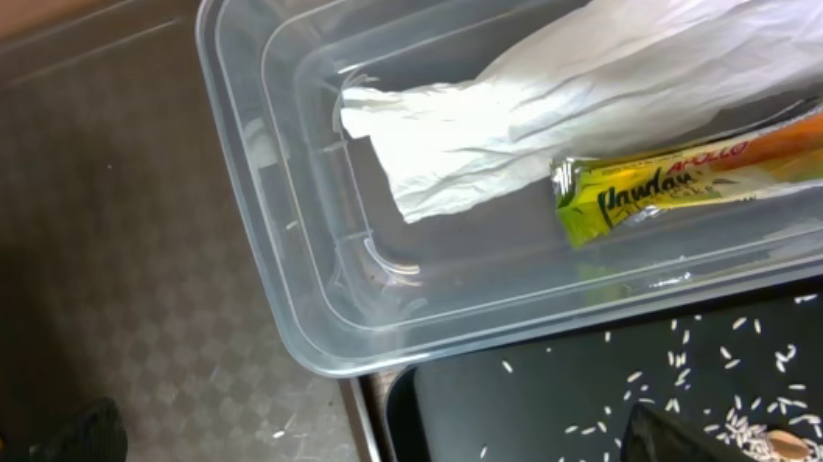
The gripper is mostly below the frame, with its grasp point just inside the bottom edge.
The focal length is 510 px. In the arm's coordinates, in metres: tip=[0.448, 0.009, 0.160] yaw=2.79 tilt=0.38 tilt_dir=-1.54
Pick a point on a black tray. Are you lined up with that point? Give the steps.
Black tray: at (462, 405)
Where the gripper would land: (398, 357)
Offset right in the image ≈ 0.024 m
Offset up in the image ≈ -0.052 m
Image right, in the arm's axes = (cos(yaw), sin(yaw)) = (cos(2.79), sin(2.79)) = (-0.939, 0.344)
Image up, in the arm's axes = (-sin(yaw), cos(yaw)) = (-0.344, -0.939)
Move = offset right × image right + offset up × image up = 0.024 × (-0.939, 0.344) + (-0.052) × (-0.344, -0.939) = (-0.005, 0.057) m
Goal = tip + move = (0.448, 0.009) + (-0.005, 0.057) = (0.443, 0.066) m
Distance to move = √((-0.005)² + 0.057²) = 0.057 m
Lined up (within 0.02 m)? 0.057 ≥ 0.02, so no
